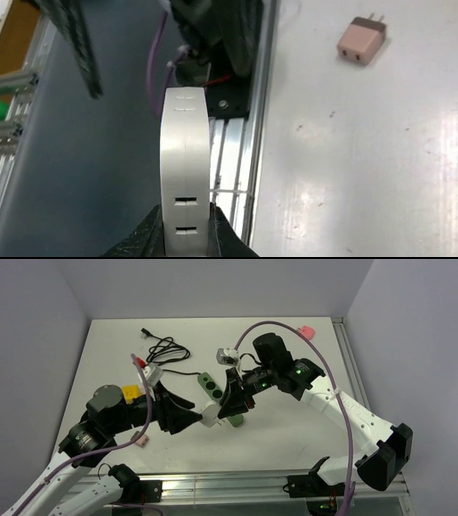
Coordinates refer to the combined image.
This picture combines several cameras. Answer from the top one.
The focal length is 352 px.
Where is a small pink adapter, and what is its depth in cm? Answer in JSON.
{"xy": [362, 39], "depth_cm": 41.9}
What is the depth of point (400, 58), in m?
0.416
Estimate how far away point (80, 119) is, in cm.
65.1
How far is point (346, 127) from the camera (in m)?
0.420
